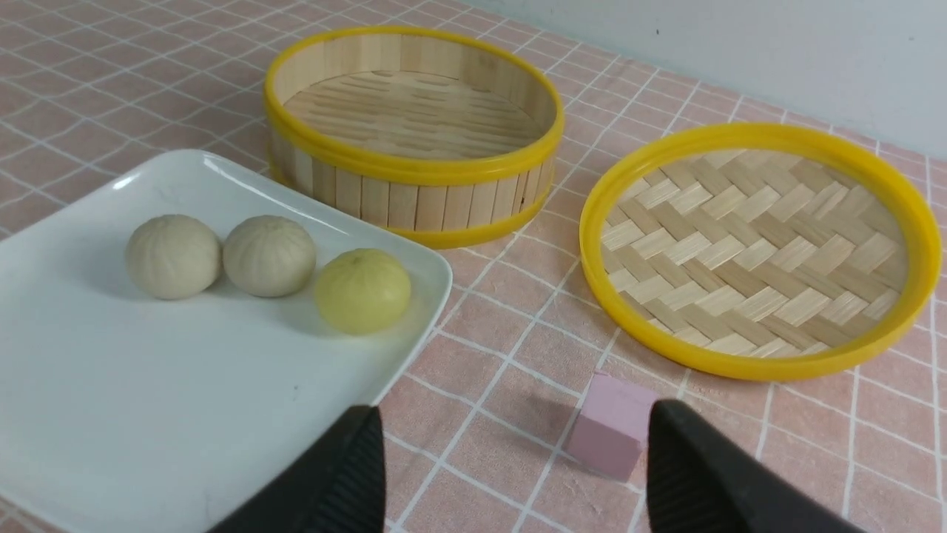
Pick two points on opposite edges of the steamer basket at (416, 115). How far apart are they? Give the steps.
True size: about 21.3 cm
Opposite edges: (264, 88), (552, 172)
Apparent size = sqrt((552 - 264)^2 + (172 - 88)^2) = 300 px
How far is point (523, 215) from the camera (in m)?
0.49
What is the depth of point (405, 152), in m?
0.51
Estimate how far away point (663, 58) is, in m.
0.78
